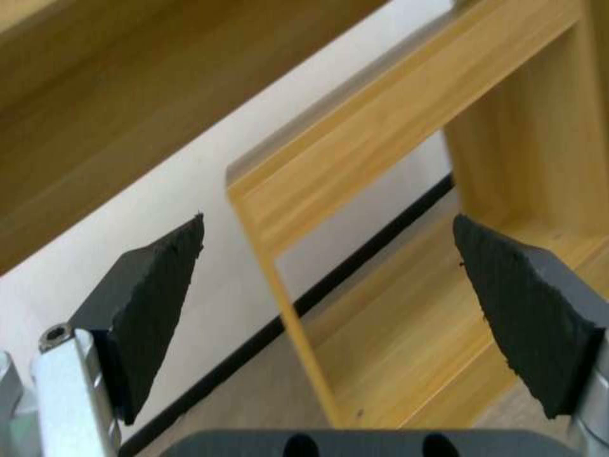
Query: For this image, determine the depth of the spot at pixel (50, 230). (in metres)
Result: About 0.552 m.
Query: Going by depth from the camera, is the spot at pixel (576, 89) the nearer one relative to the spot at pixel (517, 203)?
Result: yes
Query: Is the distance from the camera to the spot at pixel (368, 361) greater than the distance to the spot at pixel (451, 110)?
Result: yes
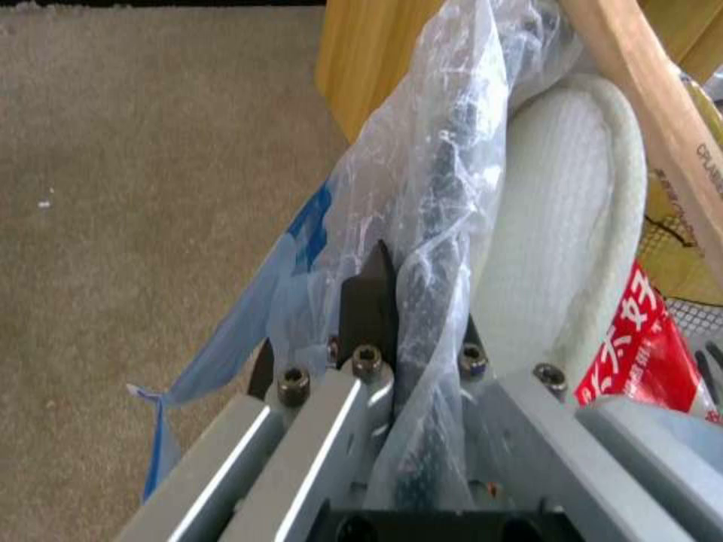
Query: For this image, determine the depth of the spot at pixel (195, 187). (in metres)
Result: About 0.560 m.
Query: Going by depth from the camera, is the spot at pixel (68, 225) the nearer one relative to the spot at pixel (49, 86)?
Result: yes
Query: Is the distance from the camera to the spot at pixel (99, 376) greater than the distance to the spot at pixel (245, 157)?
Result: no
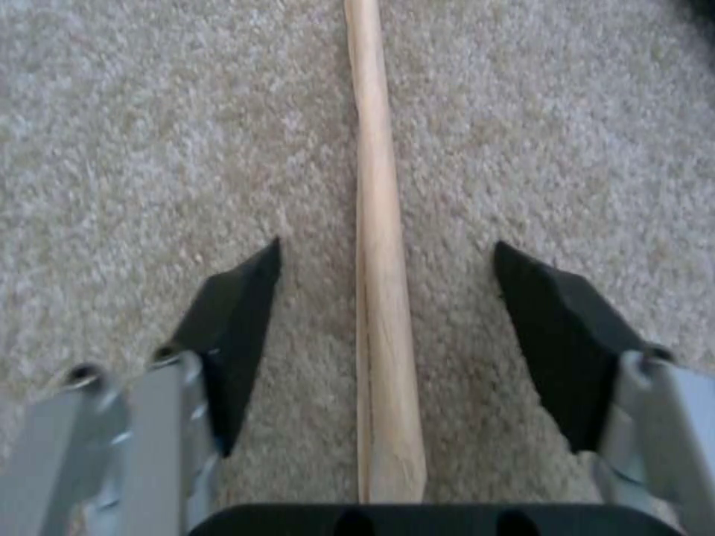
Query: For this image, determine the depth of the spot at pixel (477, 59). (in metres)
Result: About 0.165 m.
Query: Going by depth from the camera, is the spot at pixel (511, 342) the nearer one relative to the spot at pixel (570, 308)?
Result: no
Query: Is the distance from the camera to the spot at pixel (238, 246) greater than the distance to the spot at pixel (391, 45)?
Result: no
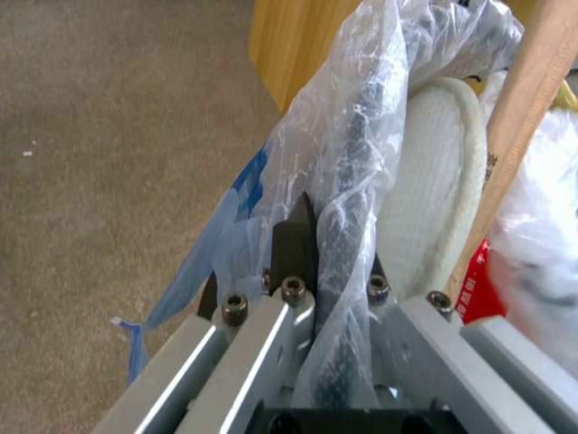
Query: For this image, determine the depth of the spot at pixel (165, 143). (in metres)
Result: About 0.559 m.
Query: Going by depth from the camera, is the spot at pixel (465, 92) the nearer one relative to the spot at pixel (118, 325)?
Result: yes
Query: Is the distance from the camera to the spot at pixel (431, 350) greater than the distance to the spot at pixel (150, 293)?
Result: no
